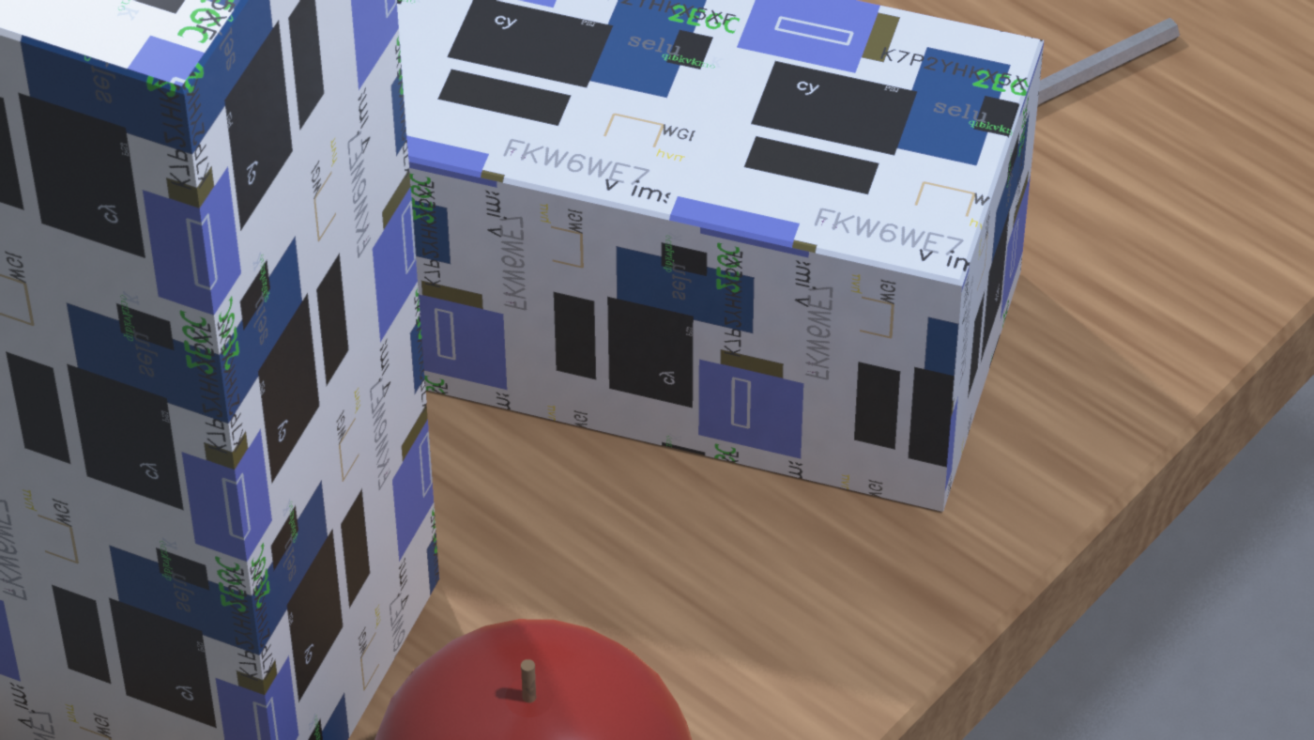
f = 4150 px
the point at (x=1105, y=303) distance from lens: 34.9 inches
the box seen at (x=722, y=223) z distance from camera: 31.7 inches
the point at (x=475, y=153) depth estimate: 32.2 inches
